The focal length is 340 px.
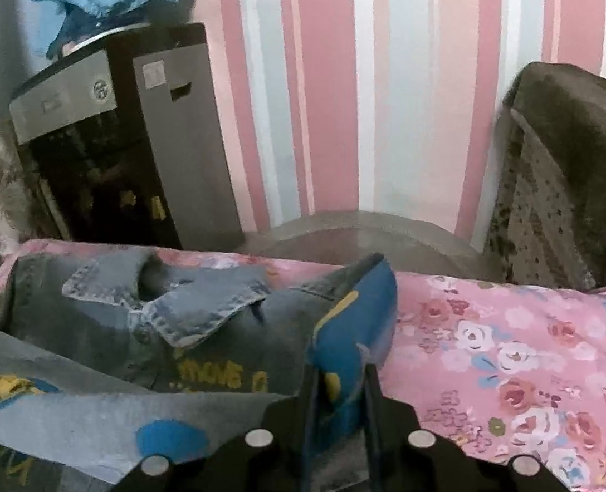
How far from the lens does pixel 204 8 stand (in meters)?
0.606

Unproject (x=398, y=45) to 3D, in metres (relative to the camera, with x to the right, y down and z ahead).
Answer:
(0.173, -0.397, 0.570)

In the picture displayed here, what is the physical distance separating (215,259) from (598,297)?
0.413m

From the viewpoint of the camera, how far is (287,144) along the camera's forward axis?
767 millimetres

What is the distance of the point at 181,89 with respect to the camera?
0.606 m

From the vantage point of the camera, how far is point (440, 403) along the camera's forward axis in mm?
206

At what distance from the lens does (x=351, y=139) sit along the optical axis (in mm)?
719

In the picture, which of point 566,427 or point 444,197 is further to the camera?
point 444,197

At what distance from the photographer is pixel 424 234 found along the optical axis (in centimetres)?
72.1

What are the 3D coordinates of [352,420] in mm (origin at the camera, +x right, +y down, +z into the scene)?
(15, 56, 98)

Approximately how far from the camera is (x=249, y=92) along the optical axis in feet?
2.334

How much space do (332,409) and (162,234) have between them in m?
0.597

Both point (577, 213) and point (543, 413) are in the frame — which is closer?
point (543, 413)

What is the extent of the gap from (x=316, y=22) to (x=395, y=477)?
2.381 ft

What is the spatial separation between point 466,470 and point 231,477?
2.03 inches

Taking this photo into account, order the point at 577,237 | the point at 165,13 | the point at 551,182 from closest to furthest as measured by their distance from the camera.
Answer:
the point at 577,237, the point at 551,182, the point at 165,13

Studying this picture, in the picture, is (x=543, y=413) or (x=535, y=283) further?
(x=535, y=283)

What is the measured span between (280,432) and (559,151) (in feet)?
1.586

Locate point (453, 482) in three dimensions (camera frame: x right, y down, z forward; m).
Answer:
(0.031, 0.049, 0.054)

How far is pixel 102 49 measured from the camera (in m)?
0.394

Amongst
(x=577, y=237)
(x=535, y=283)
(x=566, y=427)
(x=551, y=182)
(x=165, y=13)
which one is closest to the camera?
(x=566, y=427)

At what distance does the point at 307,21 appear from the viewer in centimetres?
58.6

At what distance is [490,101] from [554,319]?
51.8 centimetres
